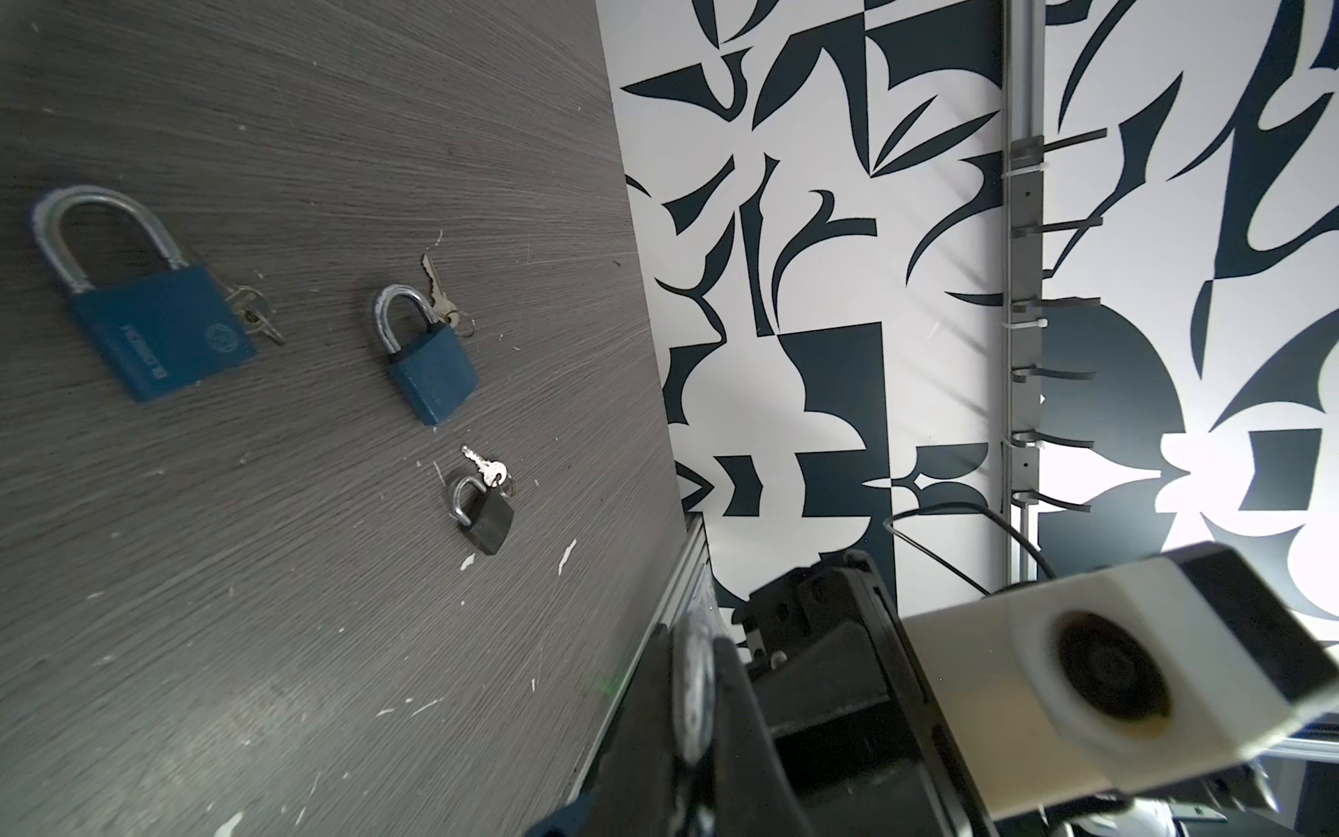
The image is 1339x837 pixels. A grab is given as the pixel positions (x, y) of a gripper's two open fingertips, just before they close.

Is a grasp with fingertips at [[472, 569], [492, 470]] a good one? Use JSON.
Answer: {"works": true}

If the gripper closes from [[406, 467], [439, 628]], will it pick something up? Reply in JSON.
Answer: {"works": false, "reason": "misses"}

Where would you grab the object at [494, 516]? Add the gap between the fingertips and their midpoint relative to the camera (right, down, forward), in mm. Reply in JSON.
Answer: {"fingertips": [[471, 573], [480, 462]], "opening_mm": 65, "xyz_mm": [-135, 70, 300]}

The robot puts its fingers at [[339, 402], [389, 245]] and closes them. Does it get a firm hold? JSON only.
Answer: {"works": false, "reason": "slips"}

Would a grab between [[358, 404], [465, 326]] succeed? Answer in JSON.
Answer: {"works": true}

